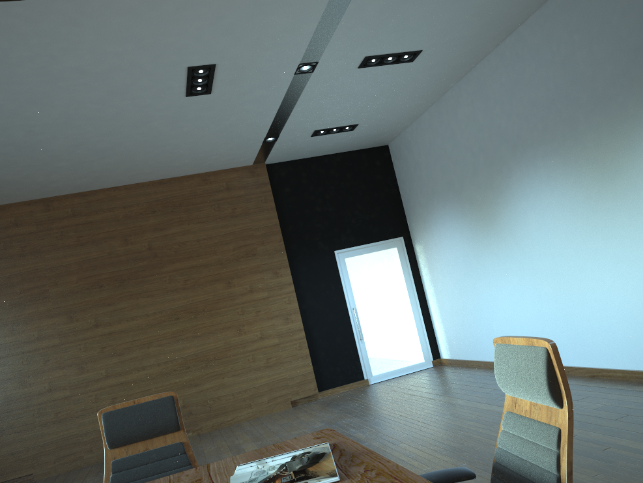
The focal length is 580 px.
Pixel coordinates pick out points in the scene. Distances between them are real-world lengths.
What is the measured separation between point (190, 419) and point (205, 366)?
759 millimetres

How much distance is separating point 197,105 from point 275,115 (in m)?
1.15

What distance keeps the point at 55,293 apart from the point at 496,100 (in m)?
6.24

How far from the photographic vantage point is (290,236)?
29.5 feet

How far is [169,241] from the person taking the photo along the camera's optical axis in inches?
331

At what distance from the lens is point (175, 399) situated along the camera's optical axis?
294cm

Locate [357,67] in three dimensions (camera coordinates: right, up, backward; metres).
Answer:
(0.38, 1.82, -6.16)

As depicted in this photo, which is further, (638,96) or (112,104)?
(112,104)

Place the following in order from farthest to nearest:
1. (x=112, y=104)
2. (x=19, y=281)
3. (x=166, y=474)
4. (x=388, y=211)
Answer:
(x=388, y=211) → (x=19, y=281) → (x=112, y=104) → (x=166, y=474)

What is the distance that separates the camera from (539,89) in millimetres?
5974

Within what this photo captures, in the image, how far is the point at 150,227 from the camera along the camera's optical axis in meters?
8.38

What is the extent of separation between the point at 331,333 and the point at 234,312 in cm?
156

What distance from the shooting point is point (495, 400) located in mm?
5916

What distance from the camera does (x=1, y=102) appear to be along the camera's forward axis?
5071 mm

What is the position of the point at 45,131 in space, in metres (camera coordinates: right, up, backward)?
(-2.79, 1.10, -5.89)

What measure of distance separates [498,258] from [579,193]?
1.71m

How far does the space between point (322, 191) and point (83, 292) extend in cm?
386

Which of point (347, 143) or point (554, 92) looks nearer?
point (554, 92)

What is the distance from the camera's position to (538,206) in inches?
249

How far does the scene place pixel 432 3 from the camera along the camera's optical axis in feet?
16.9

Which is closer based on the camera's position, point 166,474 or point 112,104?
point 166,474

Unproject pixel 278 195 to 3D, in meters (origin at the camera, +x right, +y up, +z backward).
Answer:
(-0.67, 0.72, -9.05)

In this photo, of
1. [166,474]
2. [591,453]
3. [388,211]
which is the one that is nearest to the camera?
[166,474]
